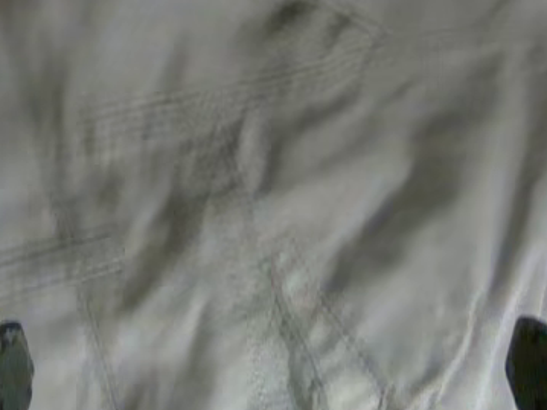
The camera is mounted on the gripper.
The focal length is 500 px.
How far do the fingertips need to slide left or right to match up with the grey cloth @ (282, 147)?

right: 0.5 cm

how far is the grey cloth in front of gripper along the direction its pointing
Options: 8.7 cm | 12.6 cm

12.6 cm

